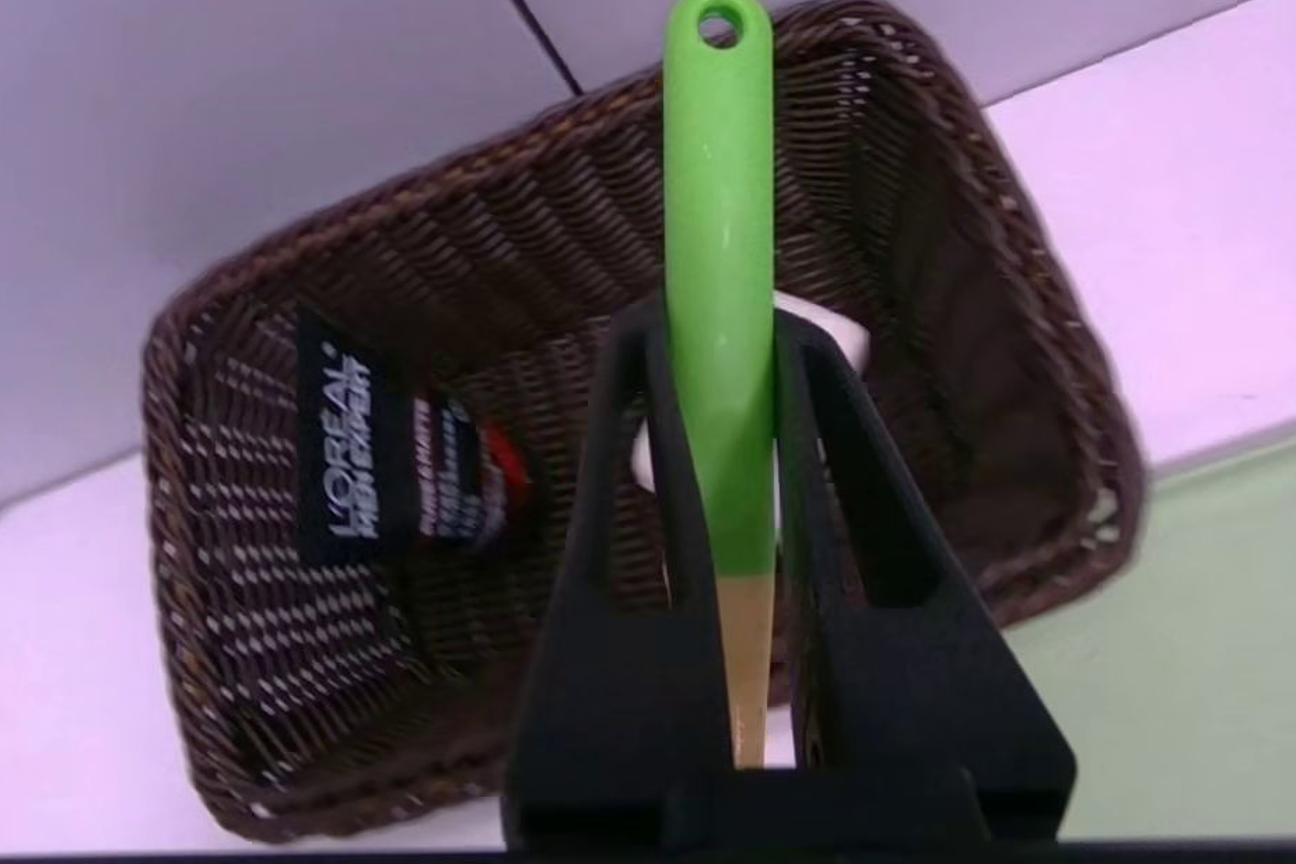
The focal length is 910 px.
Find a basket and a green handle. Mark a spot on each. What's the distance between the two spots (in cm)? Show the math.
Basket: at (347, 665), depth ≈ 33.6 cm
Green handle: at (714, 77), depth ≈ 11.8 cm
Difference in the image plane ≈ 19.3 cm
Depth difference = 33.6 - 11.8 = 21.8 cm
Total distance = √(difference in the image plane² + depth difference²) = √(19.3² + 21.8²) = 29.1 cm
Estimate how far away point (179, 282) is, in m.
0.342
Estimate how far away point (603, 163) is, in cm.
31.6
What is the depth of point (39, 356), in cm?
36.3
